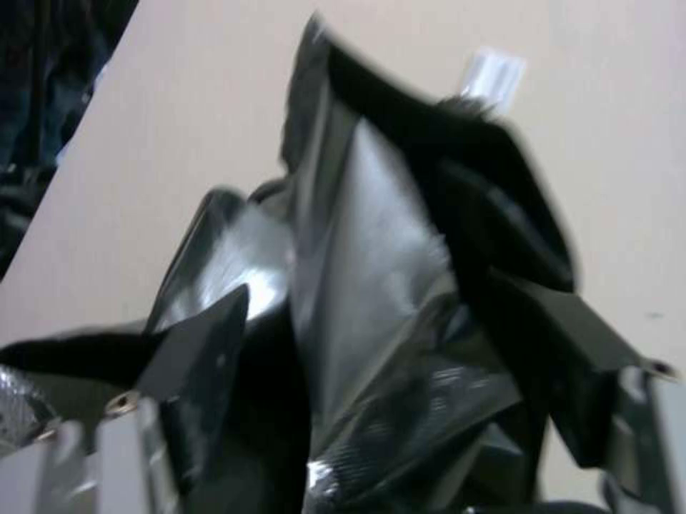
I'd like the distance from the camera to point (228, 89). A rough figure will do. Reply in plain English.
Approximately 387 mm.

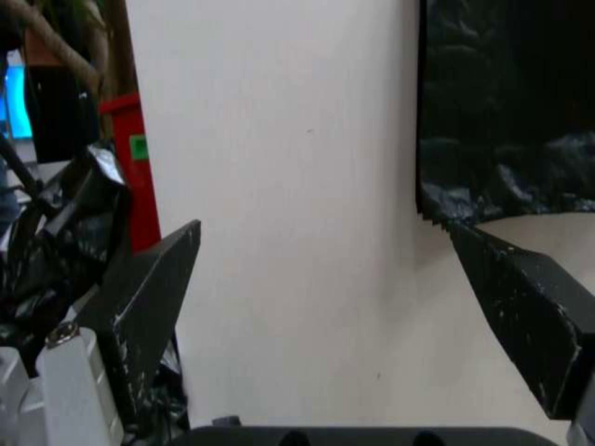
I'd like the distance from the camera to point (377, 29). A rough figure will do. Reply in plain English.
Approximately 432 mm.

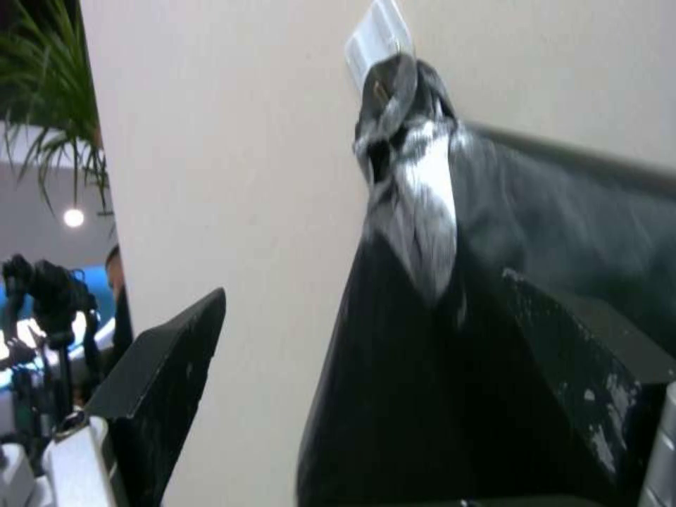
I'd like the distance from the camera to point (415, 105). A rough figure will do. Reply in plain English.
Approximately 177 mm.

